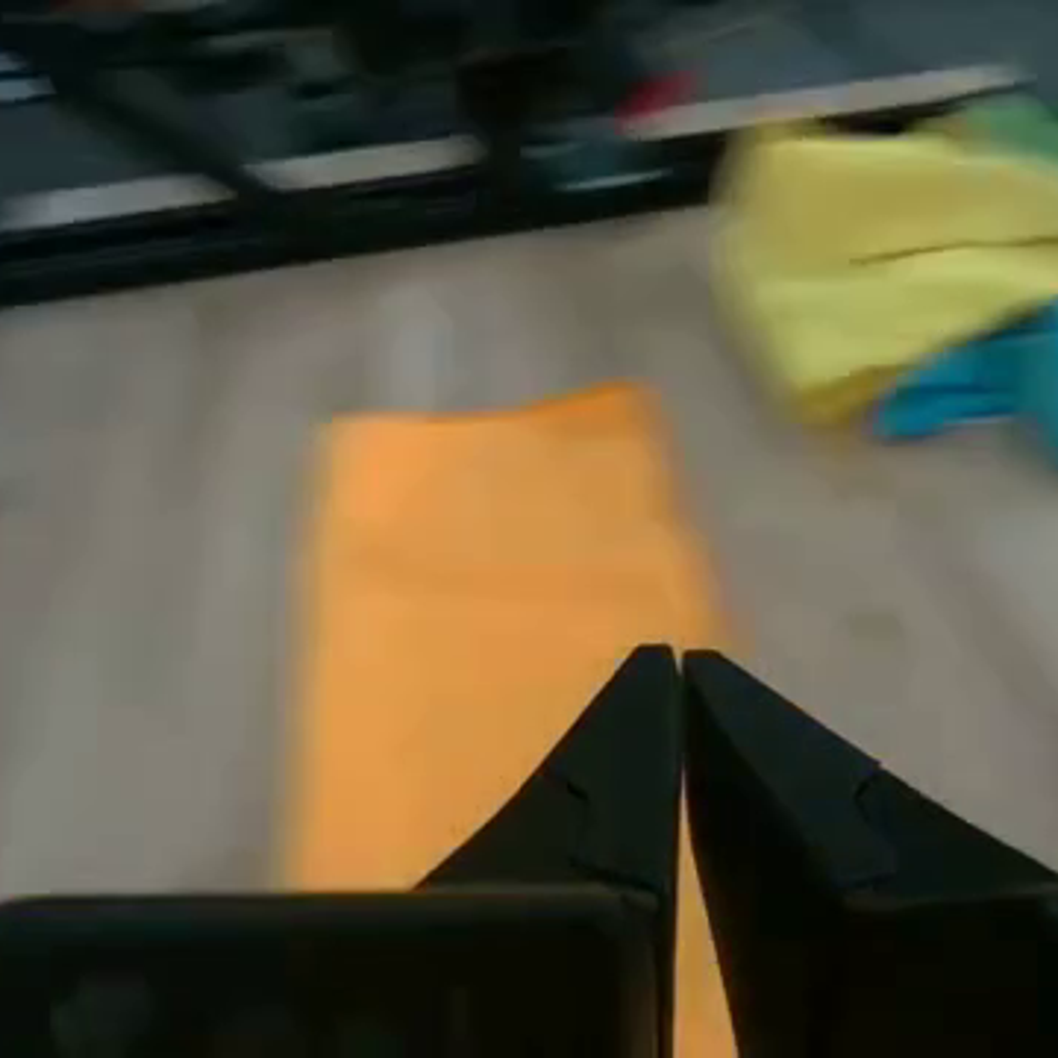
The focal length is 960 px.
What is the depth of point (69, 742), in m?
0.330
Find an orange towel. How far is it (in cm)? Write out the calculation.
Position in the image: (498, 615)
Endpoints: (298, 637), (715, 637)
Apparent span = 715 − 298 = 417 px
Real span ≈ 15.6 cm
Distance from the camera = focal length × real span / apparent span = 960 × 15.6 / 417 = 35.9 cm
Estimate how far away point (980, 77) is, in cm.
71.5
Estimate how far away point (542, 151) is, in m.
0.601
